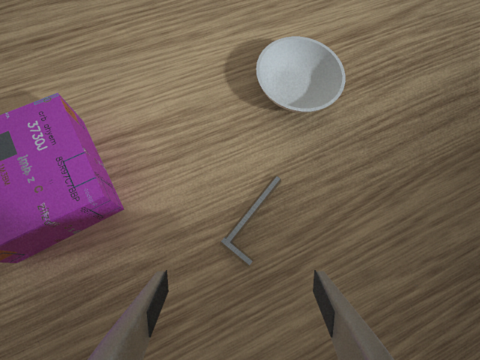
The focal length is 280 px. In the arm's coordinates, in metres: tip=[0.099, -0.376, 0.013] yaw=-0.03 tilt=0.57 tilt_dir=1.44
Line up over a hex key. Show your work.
Hex key: at (245, 220)
Going straight down, the gripper lands at: (234, 278)
Offset right in the image ≈ 0.009 m
Offset up in the image ≈ 0.045 m
Image right, in the arm's axes = (cos(yaw), sin(yaw)) = (cos(-0.03), sin(-0.03)) = (1.000, -0.030)
Image up, in the arm's axes = (-sin(yaw), cos(yaw)) = (0.030, 1.000)
Move = offset right * image right + offset up * image up = 0.009 * (1.000, -0.030) + 0.045 * (0.030, 1.000) = (0.010, 0.045) m
New position = tip + move = (0.099, -0.376) + (0.010, 0.045) = (0.109, -0.331) m
Distance to move = sqrt(0.010^2 + 0.045^2) = 0.046 m
Lined up already (within 0.02 m)? 0.046 >= 0.02, so no
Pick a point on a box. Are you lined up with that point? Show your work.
Box: at (49, 178)
Going straight down, the gripper lands at: (234, 278)
Offset right in the image ≈ -0.132 m
Offset up in the image ≈ 0.066 m
Image right, in the arm's axes = (cos(yaw), sin(yaw)) = (cos(-0.03), sin(-0.03)) = (1.000, -0.030)
Image up, in the arm's axes = (-sin(yaw), cos(yaw)) = (0.030, 1.000)
Move = offset right * image right + offset up * image up = -0.132 * (1.000, -0.030) + 0.066 * (0.030, 1.000) = (-0.130, 0.070) m
New position = tip + move = (0.099, -0.376) + (-0.130, 0.070) = (-0.031, -0.306) m
Distance to move = sqrt((-0.130)^2 + 0.070^2) = 0.148 m
Lined up (within 0.02 m)? 0.148 >= 0.02, so no
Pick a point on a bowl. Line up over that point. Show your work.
Bowl: at (300, 74)
Going straight down, the gripper lands at: (234, 278)
Offset right in the image ≈ 0.066 m
Offset up in the image ≈ 0.198 m
Image right, in the arm's axes = (cos(yaw), sin(yaw)) = (cos(-0.03), sin(-0.03)) = (1.000, -0.030)
Image up, in the arm's axes = (-sin(yaw), cos(yaw)) = (0.030, 1.000)
Move = offset right * image right + offset up * image up = 0.066 * (1.000, -0.030) + 0.198 * (0.030, 1.000) = (0.072, 0.196) m
New position = tip + move = (0.099, -0.376) + (0.072, 0.196) = (0.171, -0.180) m
Distance to move = sqrt(0.072^2 + 0.196^2) = 0.209 m
Lined up already (within 0.02 m)? 0.209 >= 0.02, so no
